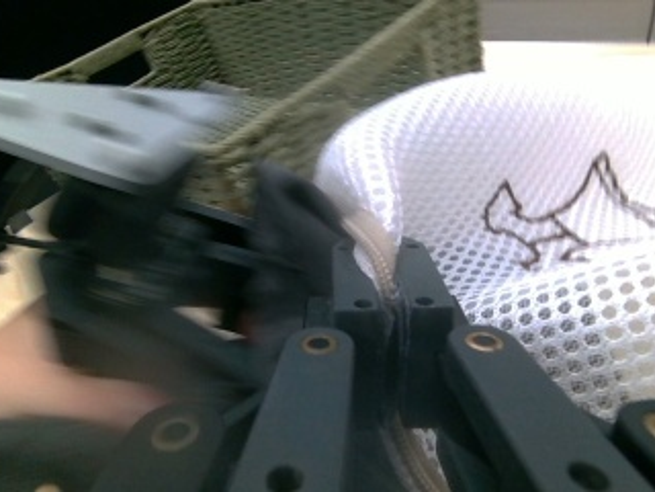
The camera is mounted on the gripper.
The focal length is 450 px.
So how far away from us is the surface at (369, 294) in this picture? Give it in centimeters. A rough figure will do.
Roughly 9 centimeters.
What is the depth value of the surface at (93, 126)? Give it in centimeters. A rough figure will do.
Roughly 11 centimeters.
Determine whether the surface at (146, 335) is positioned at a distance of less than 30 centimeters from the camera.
Yes.
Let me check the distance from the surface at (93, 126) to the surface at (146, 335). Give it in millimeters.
Roughly 65 millimeters.
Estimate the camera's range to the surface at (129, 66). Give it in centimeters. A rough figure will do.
Roughly 53 centimeters.
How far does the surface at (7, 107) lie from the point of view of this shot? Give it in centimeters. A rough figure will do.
Roughly 11 centimeters.
